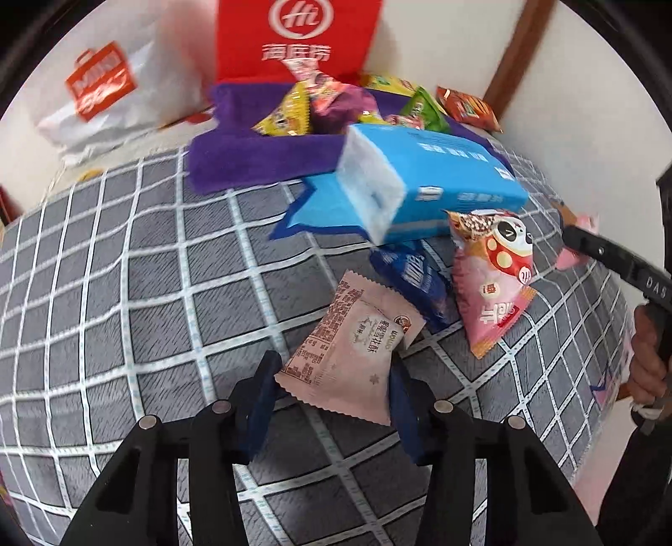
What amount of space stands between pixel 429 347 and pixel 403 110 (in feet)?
1.10

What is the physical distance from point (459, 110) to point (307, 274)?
22.25 inches

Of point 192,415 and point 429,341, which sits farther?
point 429,341

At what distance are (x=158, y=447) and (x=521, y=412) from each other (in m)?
0.19

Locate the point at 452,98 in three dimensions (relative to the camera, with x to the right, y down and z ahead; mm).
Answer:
(284, -447, 421)

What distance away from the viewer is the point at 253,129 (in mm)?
226

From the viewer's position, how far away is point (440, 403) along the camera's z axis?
2.97 inches

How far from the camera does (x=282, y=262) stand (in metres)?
0.16

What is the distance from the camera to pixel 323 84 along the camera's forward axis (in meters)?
0.18

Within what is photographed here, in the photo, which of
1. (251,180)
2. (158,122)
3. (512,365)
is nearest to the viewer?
(512,365)

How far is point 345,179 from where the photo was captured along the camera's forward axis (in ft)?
0.64

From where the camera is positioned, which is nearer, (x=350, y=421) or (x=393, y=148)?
(x=350, y=421)

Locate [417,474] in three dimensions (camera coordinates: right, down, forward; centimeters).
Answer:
(4.2, 8.7, 9.6)

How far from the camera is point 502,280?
128 millimetres

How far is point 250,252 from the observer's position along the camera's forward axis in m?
0.16

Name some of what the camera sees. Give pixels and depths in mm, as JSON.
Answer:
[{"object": "pink panda bag", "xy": [494, 276], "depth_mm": 130}, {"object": "pale pink snack packet", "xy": [353, 348], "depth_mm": 110}, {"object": "blue tissue pack", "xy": [424, 180], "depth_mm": 136}, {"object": "dark blue packet", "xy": [414, 275], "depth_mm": 129}]

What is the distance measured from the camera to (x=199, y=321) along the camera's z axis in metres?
0.13
